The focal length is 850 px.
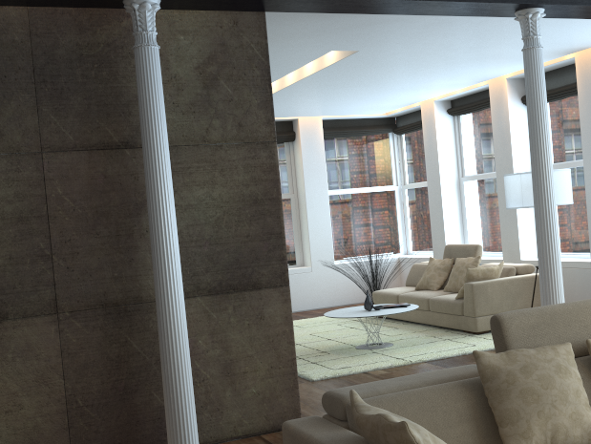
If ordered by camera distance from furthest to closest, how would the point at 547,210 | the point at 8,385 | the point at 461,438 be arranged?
the point at 547,210
the point at 8,385
the point at 461,438

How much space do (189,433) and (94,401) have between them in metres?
0.64

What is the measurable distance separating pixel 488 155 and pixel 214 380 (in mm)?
7187

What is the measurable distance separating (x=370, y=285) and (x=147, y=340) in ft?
23.0

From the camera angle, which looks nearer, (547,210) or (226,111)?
(226,111)

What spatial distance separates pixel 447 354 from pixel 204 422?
3157 millimetres

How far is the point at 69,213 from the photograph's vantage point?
5.42 metres

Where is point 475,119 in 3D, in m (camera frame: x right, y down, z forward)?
(2.59, -1.47, 12.02)

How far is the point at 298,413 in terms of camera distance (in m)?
5.92

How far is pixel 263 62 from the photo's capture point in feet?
19.4

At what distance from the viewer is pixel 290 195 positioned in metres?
13.5

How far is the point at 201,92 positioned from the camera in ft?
18.9

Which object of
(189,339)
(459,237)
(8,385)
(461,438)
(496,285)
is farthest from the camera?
(459,237)

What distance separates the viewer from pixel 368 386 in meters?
3.71

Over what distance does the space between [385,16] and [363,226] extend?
744cm

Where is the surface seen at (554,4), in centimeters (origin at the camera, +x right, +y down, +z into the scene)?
(194, -164, 627)

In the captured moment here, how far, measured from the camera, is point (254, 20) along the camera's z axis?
5.89m

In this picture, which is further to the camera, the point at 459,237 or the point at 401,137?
the point at 401,137

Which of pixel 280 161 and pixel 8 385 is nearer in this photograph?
pixel 8 385

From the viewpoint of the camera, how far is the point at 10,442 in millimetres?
5269

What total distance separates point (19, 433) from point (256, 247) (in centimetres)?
188

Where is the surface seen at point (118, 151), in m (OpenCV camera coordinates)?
(-1.13, -0.45, 5.54)

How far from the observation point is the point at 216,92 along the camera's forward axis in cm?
578
